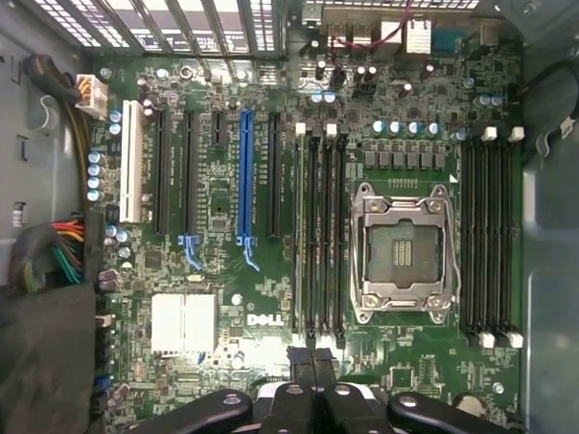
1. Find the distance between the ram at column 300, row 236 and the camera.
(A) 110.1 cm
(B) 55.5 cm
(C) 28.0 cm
C
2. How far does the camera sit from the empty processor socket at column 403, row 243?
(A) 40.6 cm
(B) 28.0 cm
B
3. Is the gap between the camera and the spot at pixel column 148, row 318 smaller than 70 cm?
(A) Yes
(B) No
A
